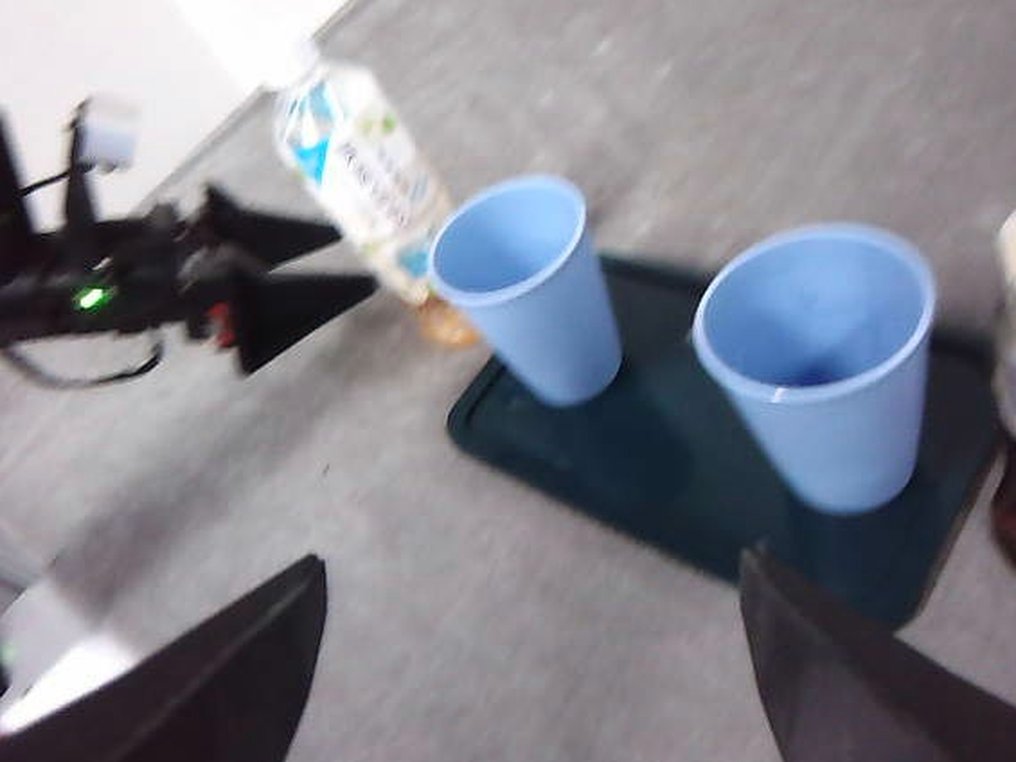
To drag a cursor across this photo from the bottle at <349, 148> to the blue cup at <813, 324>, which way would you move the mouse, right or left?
Right

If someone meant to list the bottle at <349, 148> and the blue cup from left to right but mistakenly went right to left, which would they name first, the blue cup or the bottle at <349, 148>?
The blue cup

